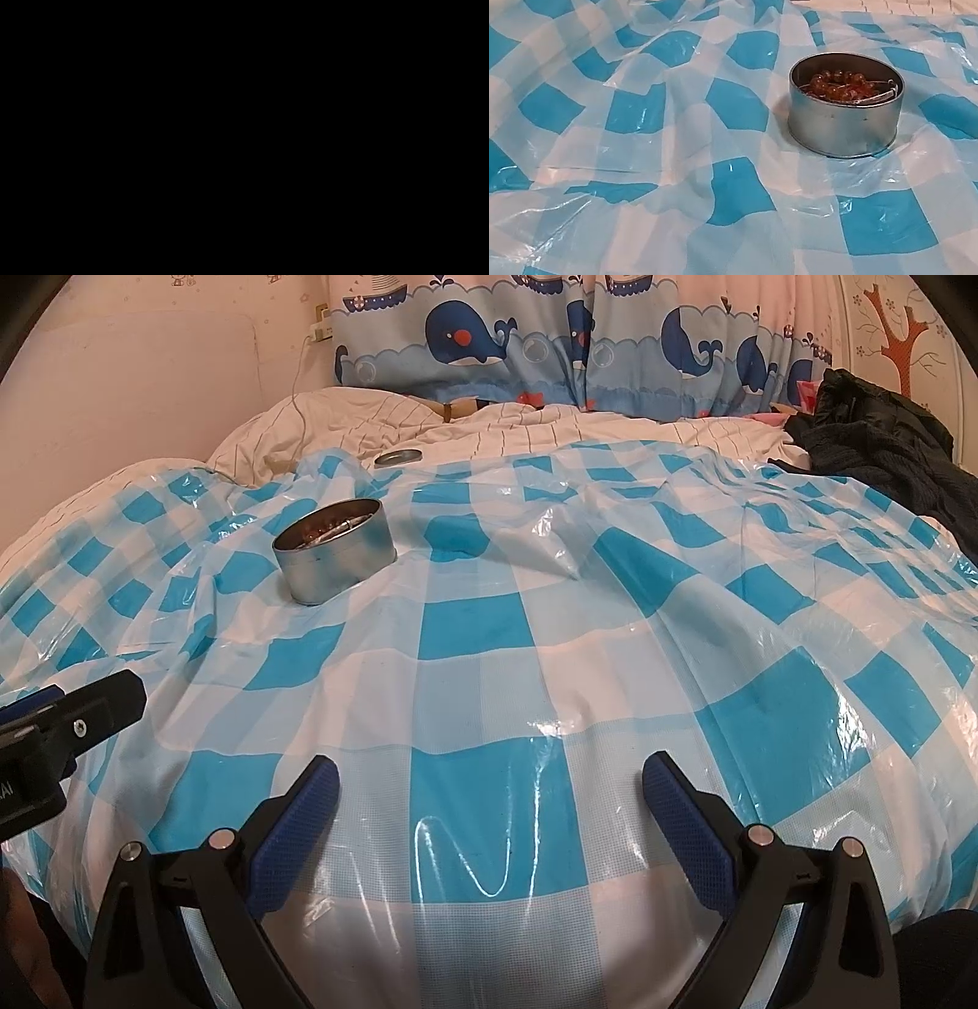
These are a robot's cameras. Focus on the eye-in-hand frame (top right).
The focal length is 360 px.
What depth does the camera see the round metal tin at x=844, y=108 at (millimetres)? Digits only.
250
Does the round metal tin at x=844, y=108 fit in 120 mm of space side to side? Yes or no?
Yes
